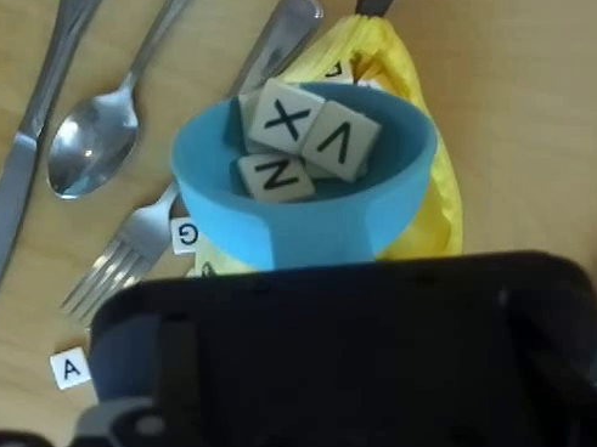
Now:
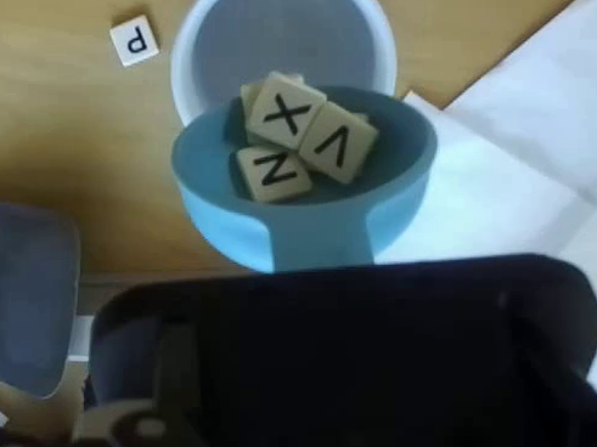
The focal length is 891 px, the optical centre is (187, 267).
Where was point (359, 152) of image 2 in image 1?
moved
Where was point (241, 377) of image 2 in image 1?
moved
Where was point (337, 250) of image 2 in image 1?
moved
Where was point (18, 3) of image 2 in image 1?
out of view
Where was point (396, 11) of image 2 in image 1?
out of view
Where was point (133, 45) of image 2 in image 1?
out of view
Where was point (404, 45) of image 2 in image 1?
out of view
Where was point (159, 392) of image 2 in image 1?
on the gripper
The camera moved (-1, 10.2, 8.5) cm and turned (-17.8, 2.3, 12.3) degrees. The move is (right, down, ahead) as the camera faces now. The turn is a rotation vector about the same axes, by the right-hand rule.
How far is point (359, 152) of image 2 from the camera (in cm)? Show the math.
Match in image 1: it moved, so can't triangulate
Estimated depth ≈ 23.0 cm
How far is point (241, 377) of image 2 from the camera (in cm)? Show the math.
Match in image 1: it moved, so can't triangulate
Estimated depth ≈ 15.1 cm
